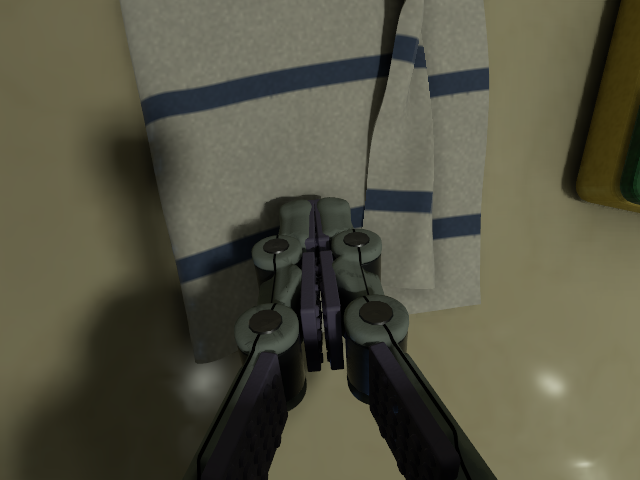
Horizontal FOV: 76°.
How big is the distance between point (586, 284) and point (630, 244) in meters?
0.028

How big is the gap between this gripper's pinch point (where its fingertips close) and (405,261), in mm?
43

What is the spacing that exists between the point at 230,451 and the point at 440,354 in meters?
0.137

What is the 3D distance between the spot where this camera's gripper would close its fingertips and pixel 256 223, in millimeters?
38

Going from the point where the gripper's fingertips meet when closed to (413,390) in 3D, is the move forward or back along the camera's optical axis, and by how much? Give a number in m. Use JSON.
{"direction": "back", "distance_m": 0.063}

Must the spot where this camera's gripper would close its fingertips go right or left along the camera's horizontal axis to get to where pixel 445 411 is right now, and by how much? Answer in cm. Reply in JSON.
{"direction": "right", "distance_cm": 2.5}

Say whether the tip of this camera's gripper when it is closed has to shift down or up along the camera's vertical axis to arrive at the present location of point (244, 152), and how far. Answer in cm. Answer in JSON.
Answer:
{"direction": "up", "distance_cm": 3.8}

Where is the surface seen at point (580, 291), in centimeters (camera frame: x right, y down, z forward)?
(12.1, 2.4, 19.0)

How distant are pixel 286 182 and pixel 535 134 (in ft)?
0.364

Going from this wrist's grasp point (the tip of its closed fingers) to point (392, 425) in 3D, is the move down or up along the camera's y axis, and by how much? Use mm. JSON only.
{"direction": "down", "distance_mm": 35}

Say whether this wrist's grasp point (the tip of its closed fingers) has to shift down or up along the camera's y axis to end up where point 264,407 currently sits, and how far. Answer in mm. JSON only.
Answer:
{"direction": "down", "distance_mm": 30}

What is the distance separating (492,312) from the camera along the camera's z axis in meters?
0.186

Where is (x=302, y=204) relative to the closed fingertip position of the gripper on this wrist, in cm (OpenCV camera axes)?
(-0.5, -1.5, 0.2)

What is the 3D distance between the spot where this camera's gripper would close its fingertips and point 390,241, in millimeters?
41

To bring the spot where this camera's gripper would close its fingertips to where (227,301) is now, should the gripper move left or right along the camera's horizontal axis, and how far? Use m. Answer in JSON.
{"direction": "left", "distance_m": 0.035}

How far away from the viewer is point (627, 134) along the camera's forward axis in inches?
6.28

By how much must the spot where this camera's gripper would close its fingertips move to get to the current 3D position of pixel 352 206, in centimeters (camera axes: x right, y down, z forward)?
(1.4, -1.7, 3.1)

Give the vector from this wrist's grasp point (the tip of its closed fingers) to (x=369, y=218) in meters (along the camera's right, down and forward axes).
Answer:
(0.021, -0.012, 0.030)

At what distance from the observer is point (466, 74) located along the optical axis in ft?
0.562

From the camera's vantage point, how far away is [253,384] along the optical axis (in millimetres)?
80
